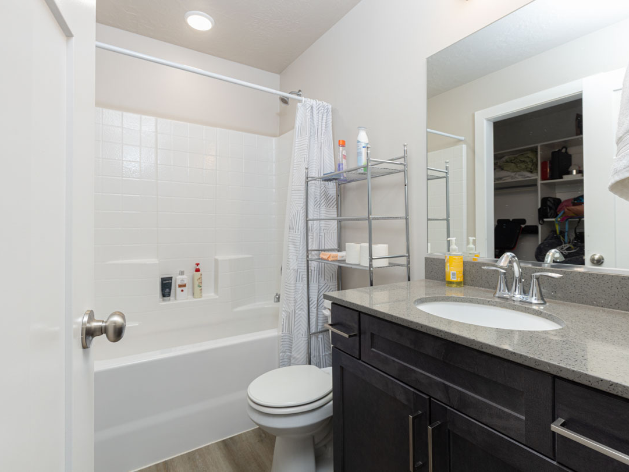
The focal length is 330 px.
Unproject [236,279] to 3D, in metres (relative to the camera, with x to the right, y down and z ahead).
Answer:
(-0.61, 0.34, 2.59)

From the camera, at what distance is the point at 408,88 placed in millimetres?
1613

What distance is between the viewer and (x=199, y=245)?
98.2 inches

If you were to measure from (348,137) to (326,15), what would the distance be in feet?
2.52

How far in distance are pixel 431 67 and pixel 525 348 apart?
1308 millimetres

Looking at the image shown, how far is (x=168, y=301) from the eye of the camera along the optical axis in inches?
91.1

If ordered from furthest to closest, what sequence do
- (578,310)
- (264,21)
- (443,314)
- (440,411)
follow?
(264,21)
(443,314)
(578,310)
(440,411)

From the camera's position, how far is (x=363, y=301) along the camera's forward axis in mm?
1070

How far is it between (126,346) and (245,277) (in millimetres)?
918

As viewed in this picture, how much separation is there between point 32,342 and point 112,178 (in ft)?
7.03

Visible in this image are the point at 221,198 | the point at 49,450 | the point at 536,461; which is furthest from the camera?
the point at 221,198

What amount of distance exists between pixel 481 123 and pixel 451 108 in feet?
0.55

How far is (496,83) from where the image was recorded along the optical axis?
1275 mm

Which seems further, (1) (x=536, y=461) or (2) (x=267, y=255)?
(2) (x=267, y=255)

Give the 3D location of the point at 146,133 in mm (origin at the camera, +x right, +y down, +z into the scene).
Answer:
(-1177, -718, 2317)

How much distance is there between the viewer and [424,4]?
4.99 ft

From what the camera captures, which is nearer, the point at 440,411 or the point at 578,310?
the point at 440,411

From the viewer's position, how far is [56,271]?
19.0 inches

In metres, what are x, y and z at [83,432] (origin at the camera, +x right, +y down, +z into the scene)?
(-0.42, 0.36, 0.60)

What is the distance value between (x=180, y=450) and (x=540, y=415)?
1722 millimetres

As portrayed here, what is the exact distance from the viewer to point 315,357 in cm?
195

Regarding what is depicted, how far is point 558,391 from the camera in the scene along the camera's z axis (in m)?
0.58

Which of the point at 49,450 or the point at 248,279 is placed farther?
the point at 248,279
